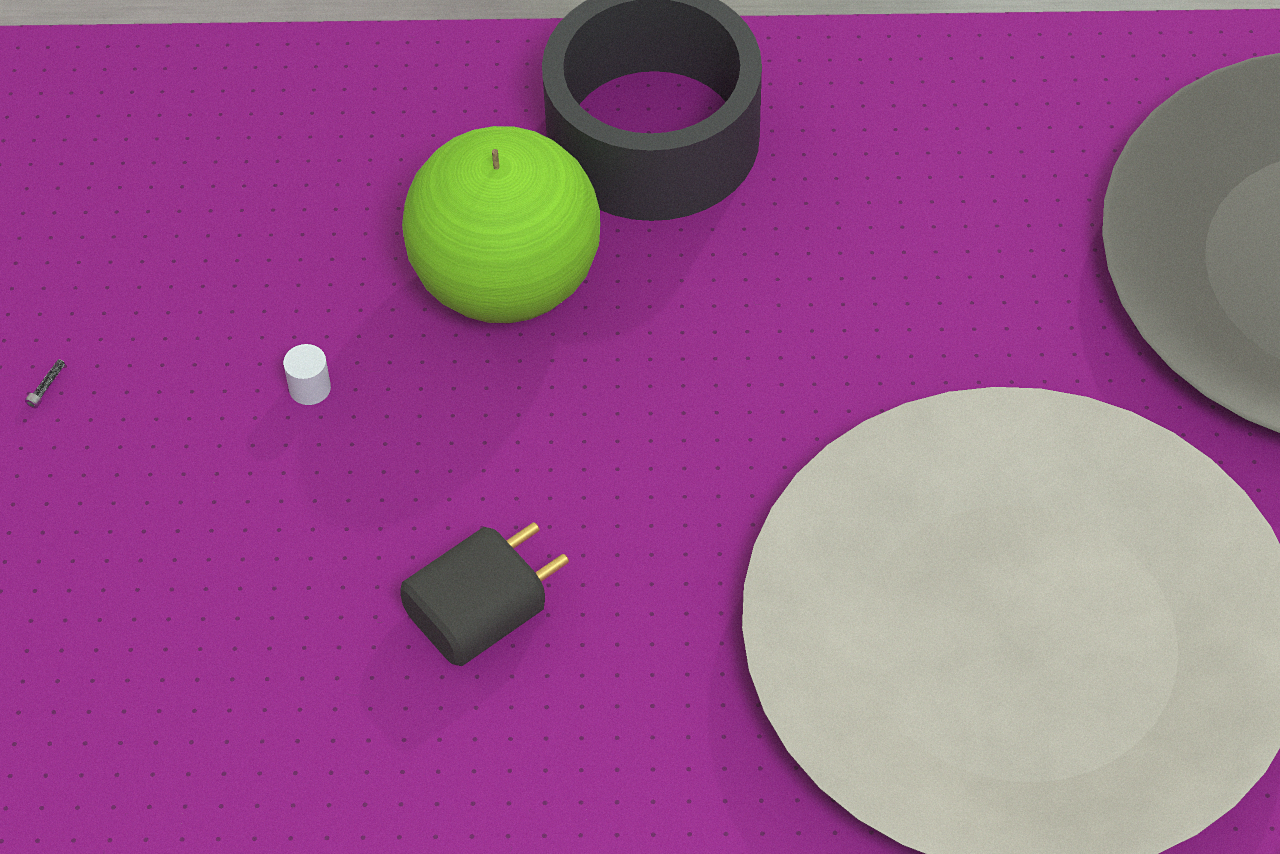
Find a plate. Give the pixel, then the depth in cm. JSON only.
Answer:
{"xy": [1019, 627], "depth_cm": 110.7}

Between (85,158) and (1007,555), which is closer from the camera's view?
(1007,555)

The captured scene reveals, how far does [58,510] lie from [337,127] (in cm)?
22.5

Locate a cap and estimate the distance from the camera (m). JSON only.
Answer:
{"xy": [307, 374], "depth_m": 1.161}

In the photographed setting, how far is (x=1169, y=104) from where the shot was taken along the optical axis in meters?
1.23

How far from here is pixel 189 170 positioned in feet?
4.09

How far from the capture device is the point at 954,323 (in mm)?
1194

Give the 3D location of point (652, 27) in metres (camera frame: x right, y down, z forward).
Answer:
(0.006, -0.177, 1.250)

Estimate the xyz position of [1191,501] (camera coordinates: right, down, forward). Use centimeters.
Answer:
(21.9, 3.0, 112.5)

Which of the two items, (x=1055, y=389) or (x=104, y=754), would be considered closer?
(x=104, y=754)

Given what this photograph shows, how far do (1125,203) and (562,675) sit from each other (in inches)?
12.68

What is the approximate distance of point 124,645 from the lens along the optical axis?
3.653ft

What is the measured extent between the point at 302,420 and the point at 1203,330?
377 millimetres

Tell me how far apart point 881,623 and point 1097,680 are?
0.283 feet

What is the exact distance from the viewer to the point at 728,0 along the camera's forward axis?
2.41 metres

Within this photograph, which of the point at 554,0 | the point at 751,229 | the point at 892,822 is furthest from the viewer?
the point at 554,0

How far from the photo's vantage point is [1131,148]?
121.9 cm

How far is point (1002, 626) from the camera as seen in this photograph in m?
1.11

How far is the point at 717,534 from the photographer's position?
1138 millimetres
